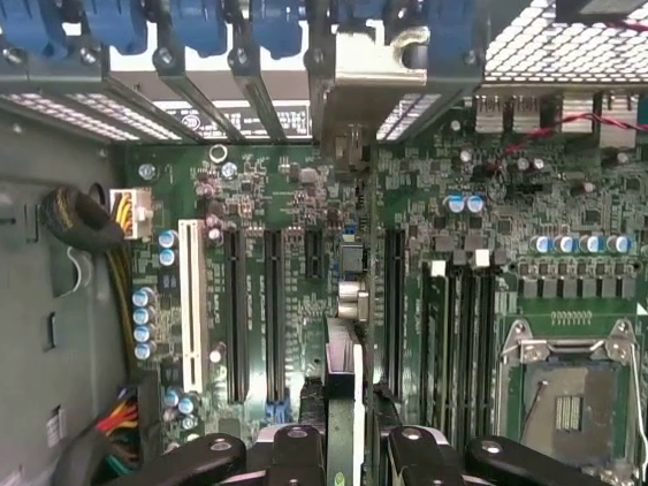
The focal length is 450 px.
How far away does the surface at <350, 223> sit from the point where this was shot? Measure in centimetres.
I'd say 23.4 cm.

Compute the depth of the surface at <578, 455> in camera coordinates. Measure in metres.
About 0.239 m.

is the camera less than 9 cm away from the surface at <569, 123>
no

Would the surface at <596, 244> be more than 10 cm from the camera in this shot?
yes

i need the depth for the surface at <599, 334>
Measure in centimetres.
I'd say 23.8 cm.

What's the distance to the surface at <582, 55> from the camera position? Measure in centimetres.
It's roughly 16.2 cm from the lens.

